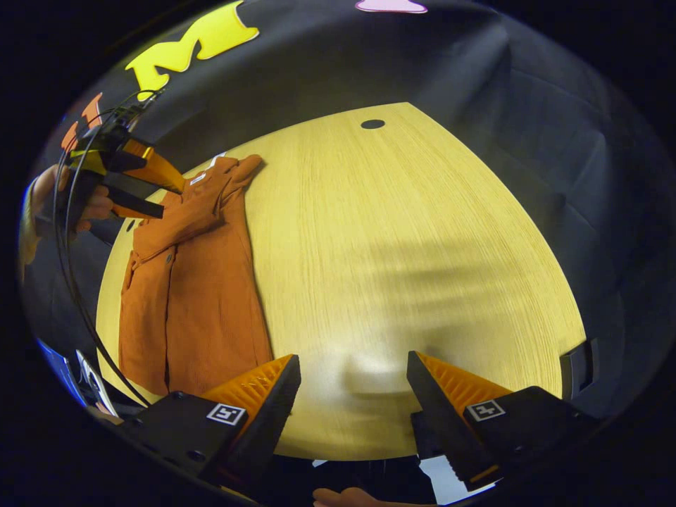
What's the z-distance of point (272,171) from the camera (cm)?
About 41.3 centimetres.

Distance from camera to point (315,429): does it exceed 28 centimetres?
nope

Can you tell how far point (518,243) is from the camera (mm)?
About 211 millimetres from the camera.

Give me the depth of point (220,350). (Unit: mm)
That's 228 millimetres.

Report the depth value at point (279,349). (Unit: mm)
That's 223 millimetres.

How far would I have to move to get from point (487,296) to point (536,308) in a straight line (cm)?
About 6.7 centimetres, straight-line.

